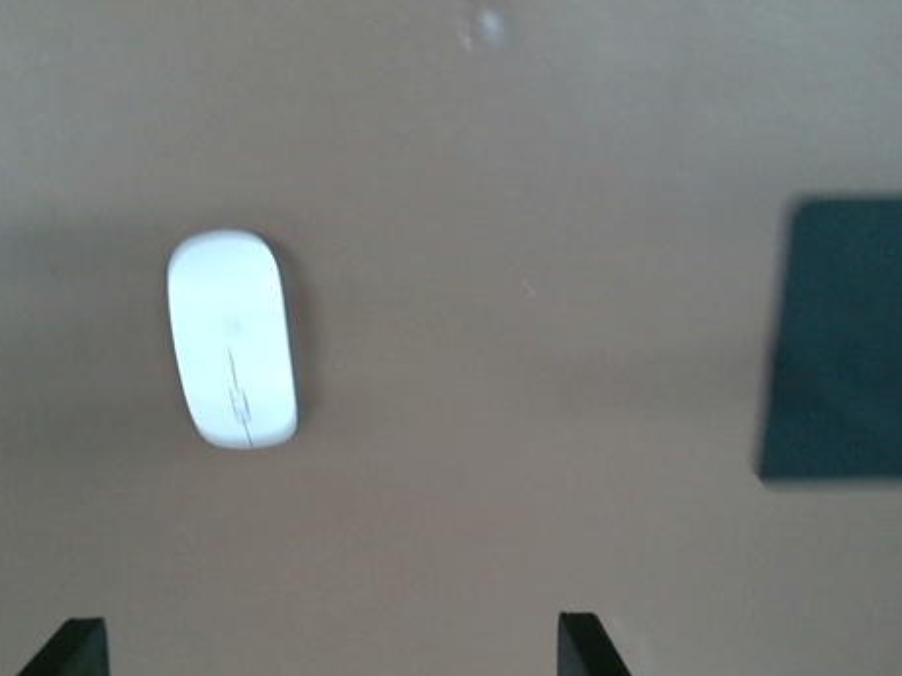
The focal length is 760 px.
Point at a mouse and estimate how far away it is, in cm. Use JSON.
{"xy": [224, 283], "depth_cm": 38.4}
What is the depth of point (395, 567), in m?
0.442
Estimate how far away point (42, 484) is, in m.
0.426
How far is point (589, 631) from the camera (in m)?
0.137
